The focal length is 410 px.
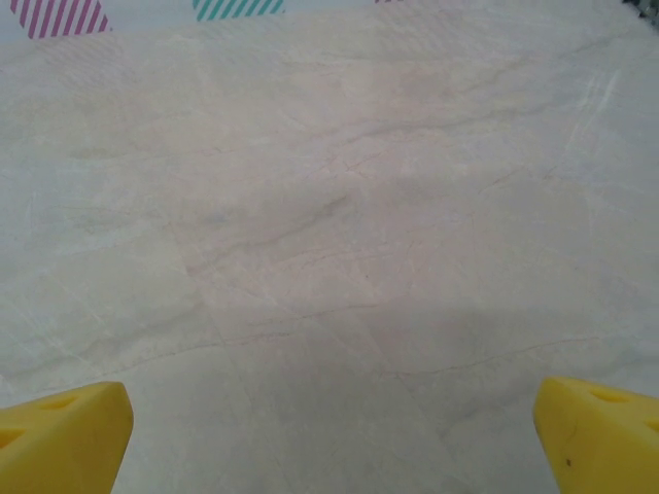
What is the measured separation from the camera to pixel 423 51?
31.5 centimetres

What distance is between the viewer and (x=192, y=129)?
0.920 ft

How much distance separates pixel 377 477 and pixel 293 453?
3.2 centimetres

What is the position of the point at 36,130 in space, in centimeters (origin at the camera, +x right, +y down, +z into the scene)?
(-21.4, -8.8, 29.7)

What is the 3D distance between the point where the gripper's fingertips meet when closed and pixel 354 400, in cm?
7.5

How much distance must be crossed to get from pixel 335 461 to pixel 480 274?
10.6 centimetres

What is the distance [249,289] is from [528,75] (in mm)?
246

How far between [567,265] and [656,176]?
85 millimetres

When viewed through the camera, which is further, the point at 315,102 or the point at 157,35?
the point at 157,35

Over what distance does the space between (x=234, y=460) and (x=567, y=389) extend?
0.12 meters

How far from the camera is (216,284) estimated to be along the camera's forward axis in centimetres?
20.1

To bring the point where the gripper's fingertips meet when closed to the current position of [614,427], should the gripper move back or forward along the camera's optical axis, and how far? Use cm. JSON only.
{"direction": "back", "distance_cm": 2.4}

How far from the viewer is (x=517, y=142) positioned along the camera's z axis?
0.800ft

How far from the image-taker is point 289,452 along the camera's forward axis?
0.15 meters

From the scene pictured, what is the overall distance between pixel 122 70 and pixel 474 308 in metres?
0.34

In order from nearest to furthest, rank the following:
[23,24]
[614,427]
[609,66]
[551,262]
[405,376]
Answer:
1. [614,427]
2. [405,376]
3. [551,262]
4. [609,66]
5. [23,24]

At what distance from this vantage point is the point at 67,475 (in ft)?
0.24

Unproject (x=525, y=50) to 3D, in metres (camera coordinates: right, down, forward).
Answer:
(0.152, -0.150, 0.303)

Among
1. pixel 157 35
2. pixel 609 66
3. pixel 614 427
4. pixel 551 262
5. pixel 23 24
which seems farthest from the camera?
pixel 23 24

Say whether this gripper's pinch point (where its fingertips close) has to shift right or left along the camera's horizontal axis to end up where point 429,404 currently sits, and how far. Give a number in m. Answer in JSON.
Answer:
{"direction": "right", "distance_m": 0.040}

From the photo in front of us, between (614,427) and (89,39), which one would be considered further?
(89,39)

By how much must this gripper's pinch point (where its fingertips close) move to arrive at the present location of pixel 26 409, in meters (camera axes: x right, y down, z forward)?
(-0.059, -0.004, -0.015)

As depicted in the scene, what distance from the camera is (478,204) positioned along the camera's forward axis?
8.56 inches

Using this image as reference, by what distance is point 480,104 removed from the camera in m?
0.27

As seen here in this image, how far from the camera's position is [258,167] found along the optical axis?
0.822ft

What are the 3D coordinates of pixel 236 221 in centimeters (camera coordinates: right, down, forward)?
(-4.9, -1.5, 22.5)

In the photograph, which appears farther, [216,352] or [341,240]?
[341,240]
